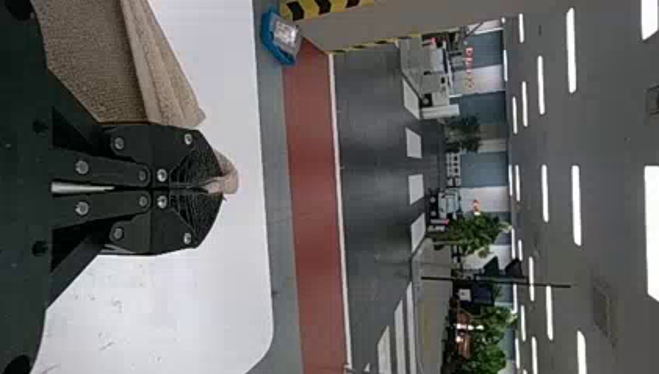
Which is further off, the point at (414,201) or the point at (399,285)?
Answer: The point at (414,201).
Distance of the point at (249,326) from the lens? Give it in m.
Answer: 0.52 m.
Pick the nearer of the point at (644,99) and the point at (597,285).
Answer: The point at (644,99).
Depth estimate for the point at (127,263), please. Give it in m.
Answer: 0.35 m.
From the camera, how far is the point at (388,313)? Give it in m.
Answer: 4.63 m.
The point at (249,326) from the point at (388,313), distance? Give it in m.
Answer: 4.48 m.
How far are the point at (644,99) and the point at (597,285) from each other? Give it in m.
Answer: 2.59 m.
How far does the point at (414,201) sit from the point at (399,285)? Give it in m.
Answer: 2.13 m.
